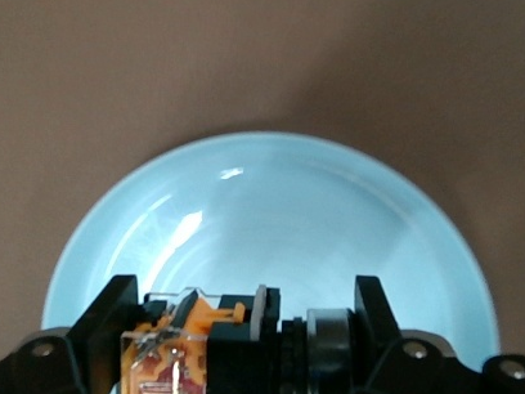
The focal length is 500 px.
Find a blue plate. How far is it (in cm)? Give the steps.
Pixel: (238, 213)
Edge pixels: (81, 222), (473, 259)
Size in the image = √((473 - 81)² + (259 - 222)²) = 394 px
True size ≈ 15.7 cm
Distance from the camera = focal length · true size / size in the image = 500 · 15.7 / 394 = 19.9 cm
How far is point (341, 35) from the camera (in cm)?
20.7
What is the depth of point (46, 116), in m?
0.216
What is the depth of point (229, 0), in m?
0.208
